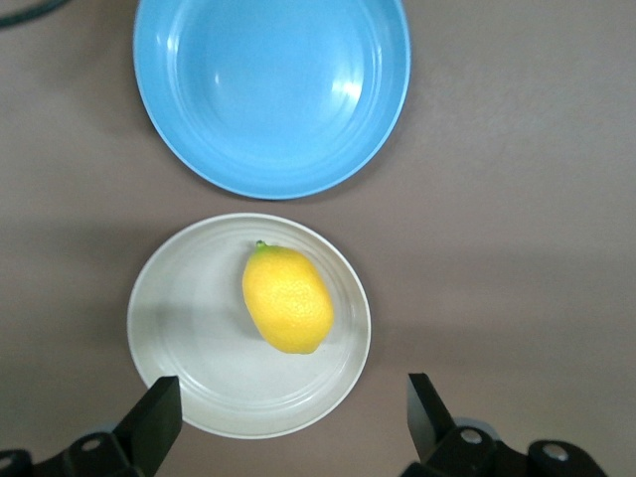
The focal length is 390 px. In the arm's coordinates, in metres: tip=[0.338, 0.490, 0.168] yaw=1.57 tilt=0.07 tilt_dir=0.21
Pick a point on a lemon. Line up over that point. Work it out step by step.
Lemon: at (287, 299)
Going straight down, the gripper lands at: (301, 296)
Error right in the picture ≈ -0.010 m
Error up in the picture ≈ -0.002 m
Picture right, in the arm's axes = (cos(yaw), sin(yaw)) = (cos(1.57), sin(1.57)) = (0.001, 1.000)
Picture up, in the arm's axes = (-sin(yaw), cos(yaw)) = (-1.000, 0.001)
Move = error right × picture right + error up × picture up = -0.010 × (0.001, 1.000) + (-0.002) × (-1.000, 0.001) = (0.002, -0.010) m
Target = tip + move = (0.338, 0.490) + (0.002, -0.010) = (0.340, 0.480) m
Distance to move = √(0.002² + (-0.010)²) = 0.010 m
Already lined up (within 0.02 m)? 0.010 < 0.02, so yes
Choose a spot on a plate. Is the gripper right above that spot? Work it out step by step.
Plate: at (189, 343)
Going straight down, the gripper lands at: (301, 296)
Error right in the picture ≈ -0.100 m
Error up in the picture ≈ -0.059 m
Picture right, in the arm's axes = (cos(yaw), sin(yaw)) = (cos(1.57), sin(1.57)) = (0.001, 1.000)
Picture up, in the arm's axes = (-sin(yaw), cos(yaw)) = (-1.000, 0.001)
Move = error right × picture right + error up × picture up = -0.100 × (0.001, 1.000) + (-0.059) × (-1.000, 0.001) = (0.059, -0.100) m
Target = tip + move = (0.338, 0.490) + (0.059, -0.100) = (0.397, 0.390) m
Distance to move = √(0.059² + (-0.100)²) = 0.116 m
Lined up (within 0.02 m)? 0.116 ≥ 0.02, so no
